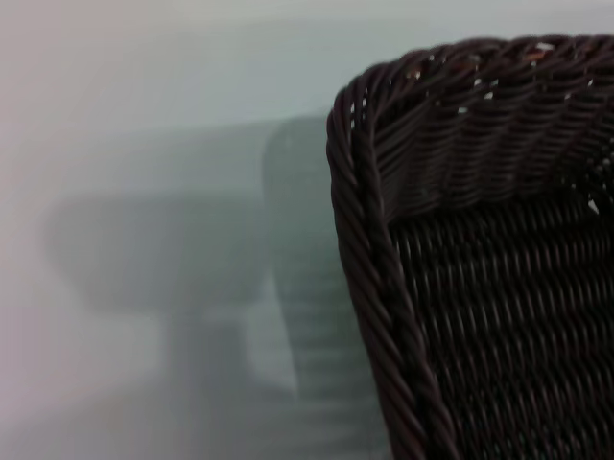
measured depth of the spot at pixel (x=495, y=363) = 27.8 centimeters
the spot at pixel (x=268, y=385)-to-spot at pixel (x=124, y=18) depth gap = 5.1 centimeters
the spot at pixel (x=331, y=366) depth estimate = 27.5 centimeters
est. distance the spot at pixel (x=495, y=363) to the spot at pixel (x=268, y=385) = 10.8 centimeters
